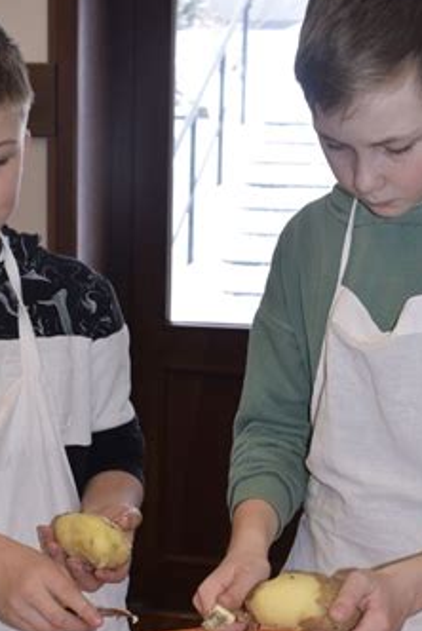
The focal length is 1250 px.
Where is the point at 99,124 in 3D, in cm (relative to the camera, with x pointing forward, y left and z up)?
(353, 31, 53)

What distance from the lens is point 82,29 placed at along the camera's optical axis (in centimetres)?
329

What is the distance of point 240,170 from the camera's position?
3676 mm

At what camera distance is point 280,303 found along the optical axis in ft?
5.44

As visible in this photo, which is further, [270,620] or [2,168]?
[2,168]

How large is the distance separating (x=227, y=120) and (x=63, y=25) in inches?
25.0

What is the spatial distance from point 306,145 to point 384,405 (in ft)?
7.20

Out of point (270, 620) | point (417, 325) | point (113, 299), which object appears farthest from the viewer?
point (113, 299)

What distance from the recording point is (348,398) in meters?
1.53

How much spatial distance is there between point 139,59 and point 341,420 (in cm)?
230

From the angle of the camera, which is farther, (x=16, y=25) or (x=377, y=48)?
(x=16, y=25)

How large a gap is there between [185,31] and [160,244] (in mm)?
607

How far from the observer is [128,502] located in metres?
1.63

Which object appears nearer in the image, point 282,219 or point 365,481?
point 365,481

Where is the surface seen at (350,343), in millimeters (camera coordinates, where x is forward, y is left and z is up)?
(1508, -169, -34)

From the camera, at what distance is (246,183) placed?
367 cm

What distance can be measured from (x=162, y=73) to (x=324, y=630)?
2.71 meters

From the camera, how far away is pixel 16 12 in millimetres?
3235

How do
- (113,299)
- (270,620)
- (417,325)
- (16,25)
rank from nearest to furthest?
1. (270,620)
2. (417,325)
3. (113,299)
4. (16,25)

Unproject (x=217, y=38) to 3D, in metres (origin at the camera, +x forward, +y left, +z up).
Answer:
(3.64, -0.02, 0.78)

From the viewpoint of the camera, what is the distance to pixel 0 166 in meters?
1.57

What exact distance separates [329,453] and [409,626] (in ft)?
0.78

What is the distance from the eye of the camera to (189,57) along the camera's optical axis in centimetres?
366
